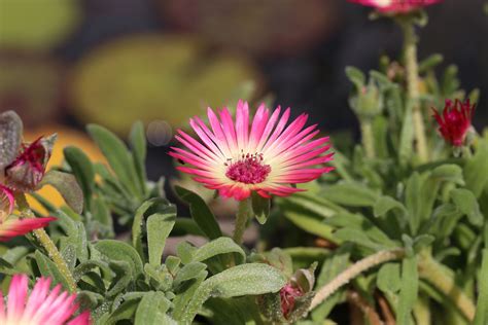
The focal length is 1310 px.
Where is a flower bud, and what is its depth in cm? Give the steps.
Location: (30, 165)
Endpoints: (12, 188), (55, 135)
Apparent size = sqrt((55 - 12)^2 + (188 - 135)^2) = 68 px
Actual size: about 1.5 cm
Distance from the camera = focal length * actual size / apparent size = 1310 * 1.5 / 68 = 28.9 cm
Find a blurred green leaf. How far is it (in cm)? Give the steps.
Location: (116, 157)
Endpoints: (95, 124), (141, 197)
Apparent size = sqrt((141 - 95)^2 + (197 - 124)^2) = 86 px
Actual size: about 2.5 cm
Distance from the camera = focal length * actual size / apparent size = 1310 * 2.5 / 86 = 38.1 cm
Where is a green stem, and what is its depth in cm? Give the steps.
Location: (414, 87)
Endpoints: (407, 21), (422, 161)
Apparent size = sqrt((422 - 407)^2 + (161 - 21)^2) = 141 px
Actual size: about 4.1 cm
Distance from the camera = focal length * actual size / apparent size = 1310 * 4.1 / 141 = 38.1 cm
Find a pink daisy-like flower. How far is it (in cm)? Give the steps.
Location: (252, 152)
Endpoints: (170, 152), (330, 154)
Apparent size = sqrt((330 - 170)^2 + (154 - 152)^2) = 160 px
Actual size: about 3.8 cm
Distance from the camera = focal length * actual size / apparent size = 1310 * 3.8 / 160 = 31.1 cm
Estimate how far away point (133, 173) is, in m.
0.37
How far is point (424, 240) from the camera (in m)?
0.34
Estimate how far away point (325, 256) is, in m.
0.36
